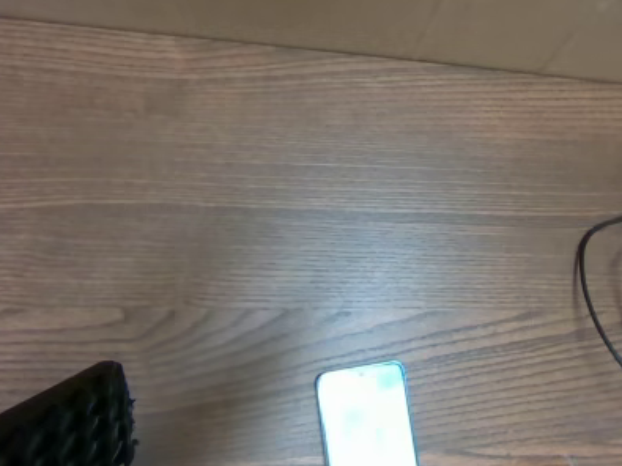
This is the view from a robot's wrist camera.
How deep is the phone at <370, 454> relative to the fingertips, in the gripper's pointing direction (inches)?
8.6
How far to the left or right of where the gripper is pointing is the phone at <370, 454> (inches)? Use signs: + is right.
-0.2
